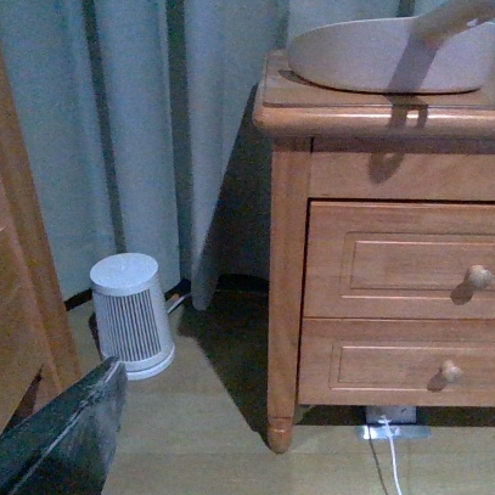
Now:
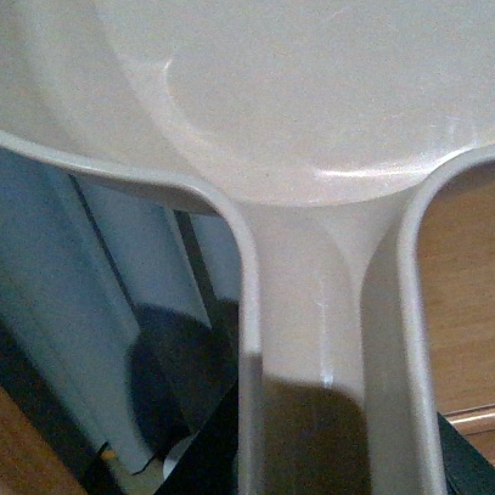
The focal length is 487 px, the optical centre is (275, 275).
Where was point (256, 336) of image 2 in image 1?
moved
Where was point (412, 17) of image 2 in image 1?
out of view
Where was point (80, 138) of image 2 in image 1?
out of view
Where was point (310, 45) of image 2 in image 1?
out of view
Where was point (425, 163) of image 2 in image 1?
out of view
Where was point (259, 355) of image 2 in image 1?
moved
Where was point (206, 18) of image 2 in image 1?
out of view
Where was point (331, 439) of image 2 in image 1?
moved
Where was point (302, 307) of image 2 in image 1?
out of view
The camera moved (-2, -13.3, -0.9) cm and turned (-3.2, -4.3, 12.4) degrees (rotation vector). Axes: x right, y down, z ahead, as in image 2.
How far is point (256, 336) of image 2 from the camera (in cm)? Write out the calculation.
In image 1: it moved, so can't triangulate
Depth by eye ≈ 7.4 cm
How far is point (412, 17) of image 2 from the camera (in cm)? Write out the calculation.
In image 1: out of view, so can't triangulate
Depth by eye ≈ 15.3 cm
